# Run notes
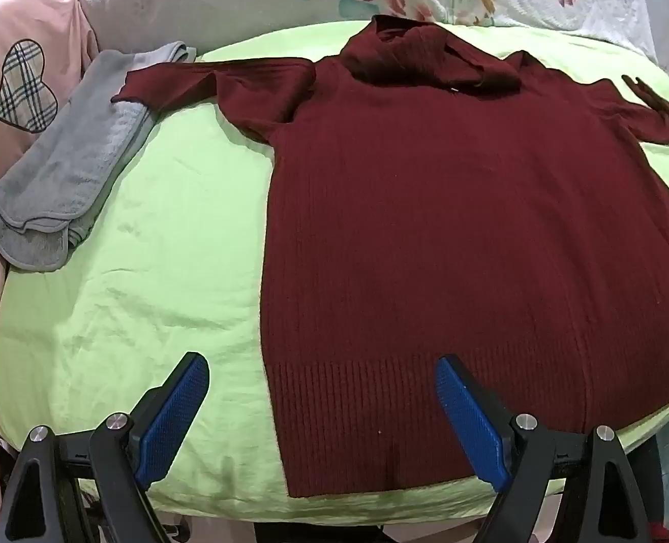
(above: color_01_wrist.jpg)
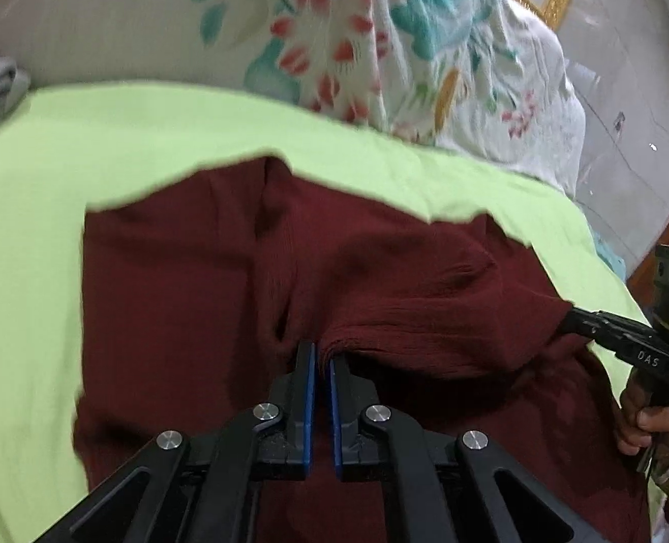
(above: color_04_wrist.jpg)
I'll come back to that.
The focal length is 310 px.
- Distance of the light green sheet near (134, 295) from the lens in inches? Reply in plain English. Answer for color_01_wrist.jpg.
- The range from the camera to the light green sheet near (134, 295) is 9.7 inches.
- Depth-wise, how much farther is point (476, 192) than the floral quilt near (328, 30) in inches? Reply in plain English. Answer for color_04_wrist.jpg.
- Depth-wise, point (476, 192) exceeds the floral quilt near (328, 30) by 4.7 inches.
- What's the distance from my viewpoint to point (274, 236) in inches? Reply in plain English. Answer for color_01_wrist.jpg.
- Measured from the camera, point (274, 236) is 9.7 inches away.
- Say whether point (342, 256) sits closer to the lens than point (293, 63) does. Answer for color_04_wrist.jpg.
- Yes
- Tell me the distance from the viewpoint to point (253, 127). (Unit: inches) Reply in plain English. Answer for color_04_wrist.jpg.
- Relative to the camera, point (253, 127) sits at a depth of 12.7 inches.
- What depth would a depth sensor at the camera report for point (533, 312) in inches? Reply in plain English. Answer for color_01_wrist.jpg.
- Seen from the camera, point (533, 312) lies at a depth of 7.5 inches.
